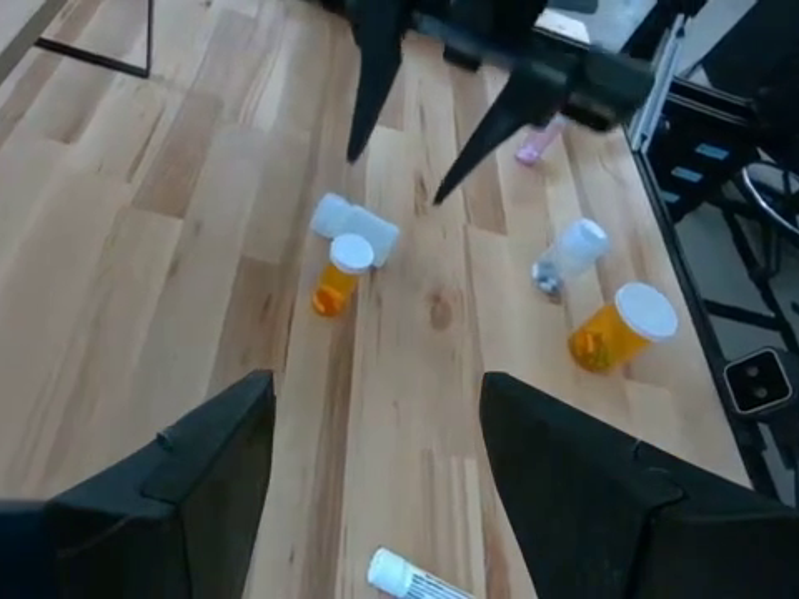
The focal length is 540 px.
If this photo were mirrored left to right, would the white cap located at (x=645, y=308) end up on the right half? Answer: no
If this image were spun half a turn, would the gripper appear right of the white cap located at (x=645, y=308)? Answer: yes
